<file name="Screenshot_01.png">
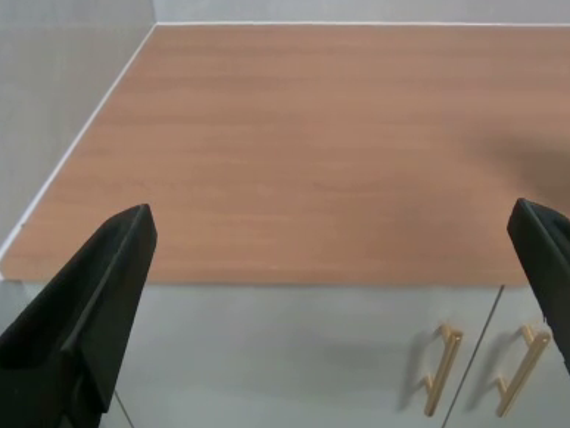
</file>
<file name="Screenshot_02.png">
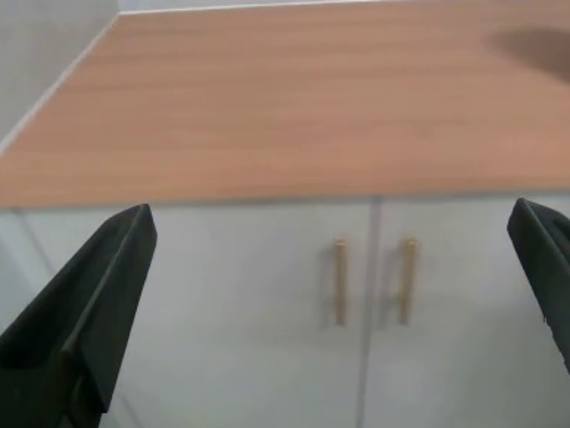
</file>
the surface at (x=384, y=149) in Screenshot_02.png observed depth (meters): 0.523
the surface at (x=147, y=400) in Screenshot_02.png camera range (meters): 0.811
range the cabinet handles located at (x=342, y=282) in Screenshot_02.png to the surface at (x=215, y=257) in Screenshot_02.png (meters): 0.150
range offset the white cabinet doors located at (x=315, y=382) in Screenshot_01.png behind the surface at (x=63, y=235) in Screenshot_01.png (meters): 0.094
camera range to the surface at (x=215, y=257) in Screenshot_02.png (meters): 0.557
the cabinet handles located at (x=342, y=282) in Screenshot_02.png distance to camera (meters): 0.565
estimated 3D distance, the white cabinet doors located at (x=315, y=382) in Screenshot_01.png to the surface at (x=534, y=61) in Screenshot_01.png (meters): 0.568
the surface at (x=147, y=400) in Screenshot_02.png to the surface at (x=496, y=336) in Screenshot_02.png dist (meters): 0.573
